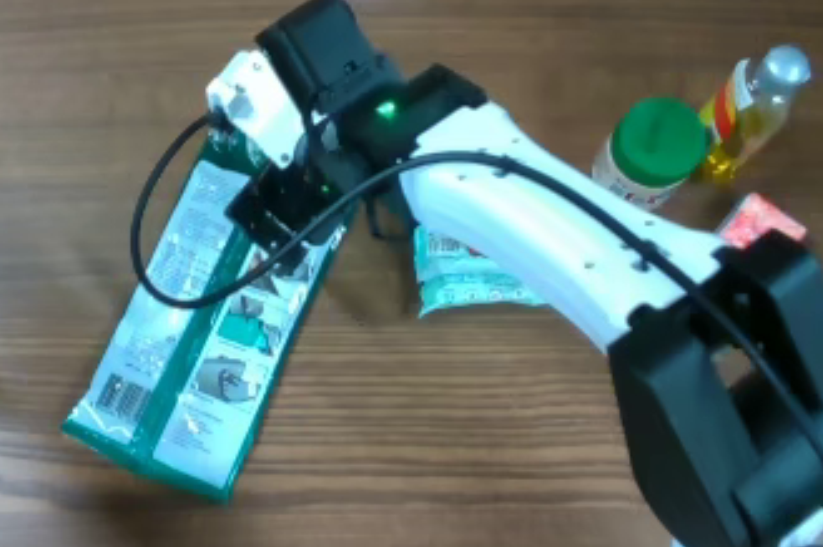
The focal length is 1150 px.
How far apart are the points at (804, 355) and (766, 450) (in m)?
0.043
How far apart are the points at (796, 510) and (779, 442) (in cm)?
3.0
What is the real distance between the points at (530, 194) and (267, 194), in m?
0.273
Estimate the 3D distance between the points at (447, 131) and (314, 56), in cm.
11.3
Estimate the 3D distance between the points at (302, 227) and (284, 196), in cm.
2.4
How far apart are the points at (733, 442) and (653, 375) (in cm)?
4.9
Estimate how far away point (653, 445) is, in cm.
48.1
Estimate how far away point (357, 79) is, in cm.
68.1
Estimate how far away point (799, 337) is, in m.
0.468
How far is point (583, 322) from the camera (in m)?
0.530
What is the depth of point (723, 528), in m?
0.468
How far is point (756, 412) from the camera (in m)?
0.487
